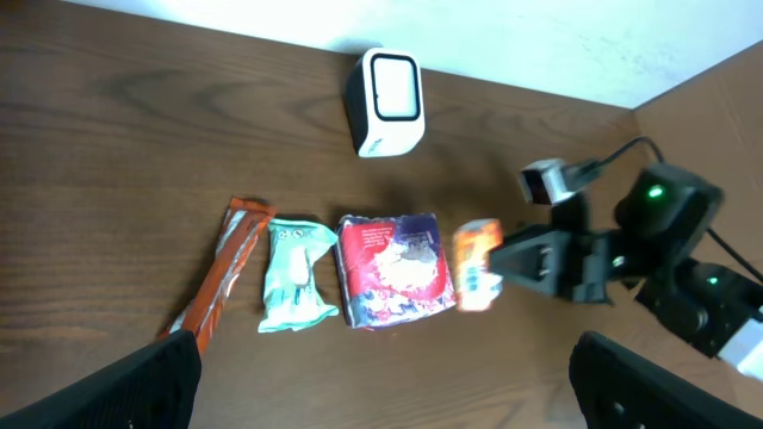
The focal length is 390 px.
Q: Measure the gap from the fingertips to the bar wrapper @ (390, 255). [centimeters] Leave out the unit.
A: 34.2
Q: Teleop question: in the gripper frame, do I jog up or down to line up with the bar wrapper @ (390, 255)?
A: down
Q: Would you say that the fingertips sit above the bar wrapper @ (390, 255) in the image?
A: no
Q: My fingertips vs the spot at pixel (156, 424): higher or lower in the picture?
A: higher
